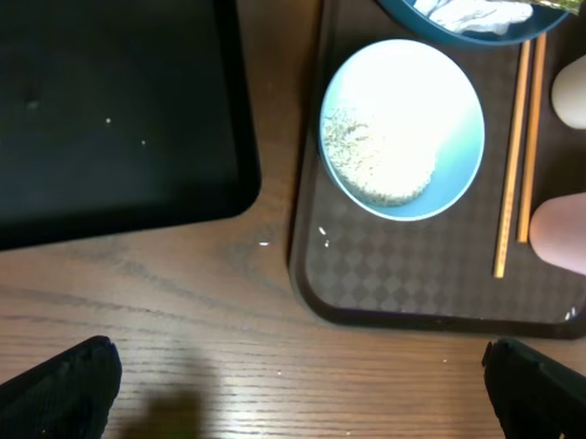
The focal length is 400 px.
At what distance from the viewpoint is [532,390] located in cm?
7.9

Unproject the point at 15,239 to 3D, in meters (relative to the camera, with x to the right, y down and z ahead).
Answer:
(-0.177, 0.013, 0.254)

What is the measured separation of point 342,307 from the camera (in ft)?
0.992

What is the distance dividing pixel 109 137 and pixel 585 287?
0.412 metres

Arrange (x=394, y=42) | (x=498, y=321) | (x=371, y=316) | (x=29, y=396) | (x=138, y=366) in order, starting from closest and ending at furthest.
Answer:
(x=29, y=396) < (x=394, y=42) < (x=138, y=366) < (x=371, y=316) < (x=498, y=321)

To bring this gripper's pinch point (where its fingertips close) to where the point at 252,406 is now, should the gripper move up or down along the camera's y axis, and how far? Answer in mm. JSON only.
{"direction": "down", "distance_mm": 104}

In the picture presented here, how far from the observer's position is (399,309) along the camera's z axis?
0.312 meters

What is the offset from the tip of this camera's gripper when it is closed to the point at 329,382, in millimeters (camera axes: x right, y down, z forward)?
(27, 92, 209)

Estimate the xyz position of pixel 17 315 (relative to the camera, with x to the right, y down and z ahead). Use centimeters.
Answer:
(-17.8, 6.2, 25.7)

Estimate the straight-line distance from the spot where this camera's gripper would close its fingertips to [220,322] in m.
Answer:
0.201

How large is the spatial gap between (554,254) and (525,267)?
2.8 cm

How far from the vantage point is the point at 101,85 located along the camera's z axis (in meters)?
0.262

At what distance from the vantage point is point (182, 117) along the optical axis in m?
0.274

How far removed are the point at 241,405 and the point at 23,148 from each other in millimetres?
228

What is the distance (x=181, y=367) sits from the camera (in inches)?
11.04

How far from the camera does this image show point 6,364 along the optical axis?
0.843ft

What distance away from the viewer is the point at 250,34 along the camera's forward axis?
284 millimetres

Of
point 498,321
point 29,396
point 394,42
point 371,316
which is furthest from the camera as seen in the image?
point 498,321

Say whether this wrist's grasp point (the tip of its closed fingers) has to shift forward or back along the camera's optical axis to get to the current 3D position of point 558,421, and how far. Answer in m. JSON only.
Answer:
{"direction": "back", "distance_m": 0.023}

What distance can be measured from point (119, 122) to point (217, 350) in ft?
0.563

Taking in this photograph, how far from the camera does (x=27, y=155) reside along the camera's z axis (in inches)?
10.01

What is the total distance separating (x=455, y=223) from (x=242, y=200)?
0.174m

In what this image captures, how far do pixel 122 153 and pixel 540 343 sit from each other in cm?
36.3

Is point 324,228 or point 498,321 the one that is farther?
point 498,321

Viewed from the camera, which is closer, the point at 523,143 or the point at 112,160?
the point at 112,160

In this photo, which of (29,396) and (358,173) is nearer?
(29,396)

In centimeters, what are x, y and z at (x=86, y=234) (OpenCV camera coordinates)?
(-13.5, 1.0, 26.1)
